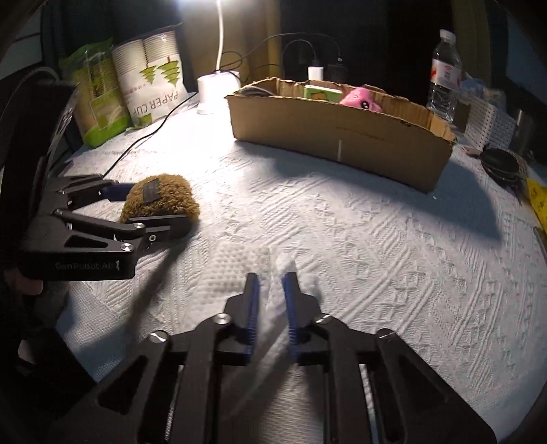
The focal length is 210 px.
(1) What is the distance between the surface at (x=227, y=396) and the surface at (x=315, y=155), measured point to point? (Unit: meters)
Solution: 0.24 meters.
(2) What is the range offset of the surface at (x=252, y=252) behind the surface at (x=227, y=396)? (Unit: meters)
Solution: 0.06 meters.
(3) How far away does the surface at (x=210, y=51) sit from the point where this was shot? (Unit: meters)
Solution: 0.43 meters.
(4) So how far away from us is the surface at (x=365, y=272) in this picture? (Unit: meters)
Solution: 0.13 meters.
